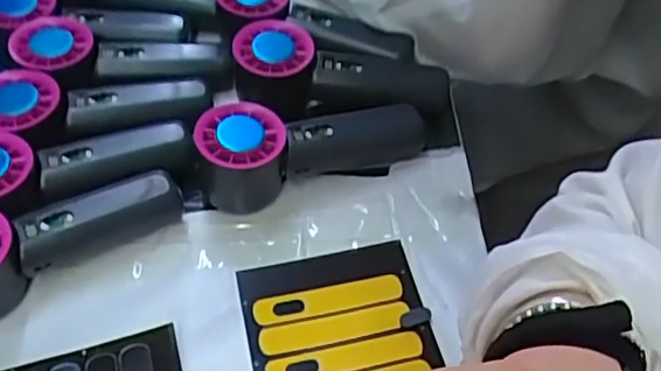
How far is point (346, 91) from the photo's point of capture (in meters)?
0.50

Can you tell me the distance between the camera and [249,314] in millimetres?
406

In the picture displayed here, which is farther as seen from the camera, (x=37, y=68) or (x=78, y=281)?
(x=37, y=68)

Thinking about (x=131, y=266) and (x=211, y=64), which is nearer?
(x=131, y=266)

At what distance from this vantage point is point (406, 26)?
52.0 cm

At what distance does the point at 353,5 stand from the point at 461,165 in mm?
154

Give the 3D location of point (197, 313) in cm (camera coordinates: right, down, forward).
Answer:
(-8.0, 7.7, 41.3)

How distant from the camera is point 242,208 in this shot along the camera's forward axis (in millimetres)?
457

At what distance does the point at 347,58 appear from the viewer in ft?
1.63

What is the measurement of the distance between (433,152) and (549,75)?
0.509ft

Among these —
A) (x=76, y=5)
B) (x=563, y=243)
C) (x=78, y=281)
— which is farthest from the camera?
(x=76, y=5)

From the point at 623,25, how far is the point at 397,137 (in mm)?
267

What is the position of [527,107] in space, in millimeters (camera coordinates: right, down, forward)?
(199, -79, 692)

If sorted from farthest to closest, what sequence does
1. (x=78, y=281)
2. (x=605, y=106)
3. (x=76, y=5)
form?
1. (x=605, y=106)
2. (x=76, y=5)
3. (x=78, y=281)

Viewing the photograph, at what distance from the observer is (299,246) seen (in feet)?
1.45

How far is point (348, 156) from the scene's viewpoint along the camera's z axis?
458mm

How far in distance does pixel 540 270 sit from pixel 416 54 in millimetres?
279

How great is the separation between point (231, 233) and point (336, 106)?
133 mm

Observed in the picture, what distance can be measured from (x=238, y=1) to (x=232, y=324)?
0.26m

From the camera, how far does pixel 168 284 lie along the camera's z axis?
430 mm

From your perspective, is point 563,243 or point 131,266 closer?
point 563,243

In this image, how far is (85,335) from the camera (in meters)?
0.42

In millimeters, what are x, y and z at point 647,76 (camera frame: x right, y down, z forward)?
(307, -106, 661)
